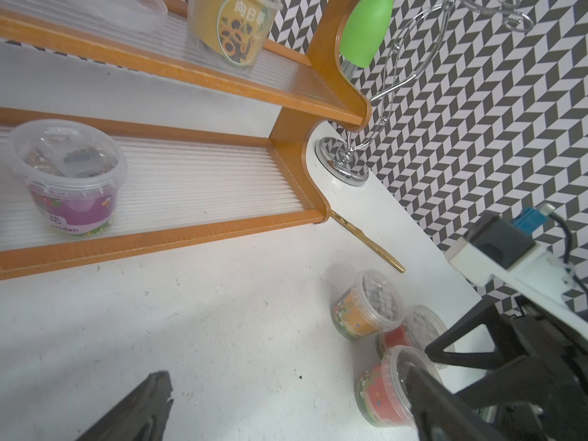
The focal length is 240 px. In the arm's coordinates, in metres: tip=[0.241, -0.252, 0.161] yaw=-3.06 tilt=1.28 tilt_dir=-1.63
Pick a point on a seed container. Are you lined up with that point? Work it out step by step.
Seed container: at (377, 387)
Spot straight below the gripper: (194, 436)
Gap right in the picture ≈ 0.159 m
Gap up in the picture ≈ 0.041 m
Picture right, in the arm's axes = (cos(yaw), sin(yaw)) = (cos(-3.06), sin(-3.06)) = (-0.997, -0.082)
Picture up, in the arm's axes = (-sin(yaw), cos(yaw)) = (0.082, -0.997)
Move = gap right * picture right + gap up * picture up = 0.159 * (-0.997, -0.082) + 0.041 * (0.082, -0.997) = (-0.155, -0.054) m
Target = tip + move = (0.241, -0.252) + (-0.155, -0.054) = (0.086, -0.306) m
Length of the move = sqrt((-0.155)^2 + (-0.054)^2) = 0.164 m
Lined up (within 0.02 m)? 0.164 >= 0.02, so no
